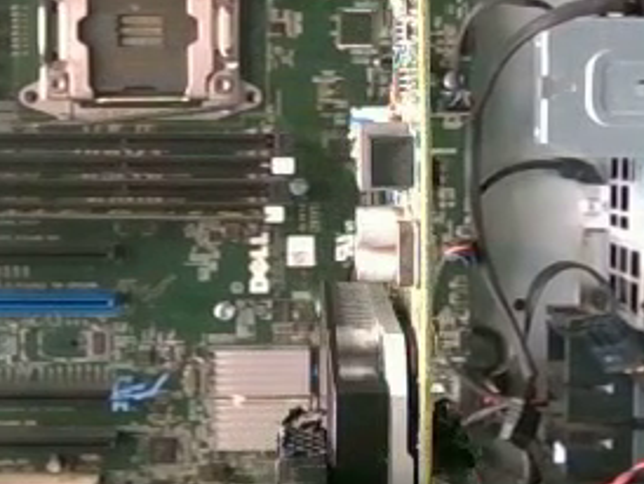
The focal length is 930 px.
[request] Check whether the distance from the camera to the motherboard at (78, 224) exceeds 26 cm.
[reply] yes
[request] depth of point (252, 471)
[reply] about 41.4 cm
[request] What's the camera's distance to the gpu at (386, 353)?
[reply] about 13.8 cm
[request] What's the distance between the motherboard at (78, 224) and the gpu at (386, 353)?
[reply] about 28.5 cm
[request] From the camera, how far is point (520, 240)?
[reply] about 41.9 cm
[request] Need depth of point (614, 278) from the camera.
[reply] about 40.6 cm
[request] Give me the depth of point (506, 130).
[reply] about 40.9 cm
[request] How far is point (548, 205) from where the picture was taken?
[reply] about 41.7 cm
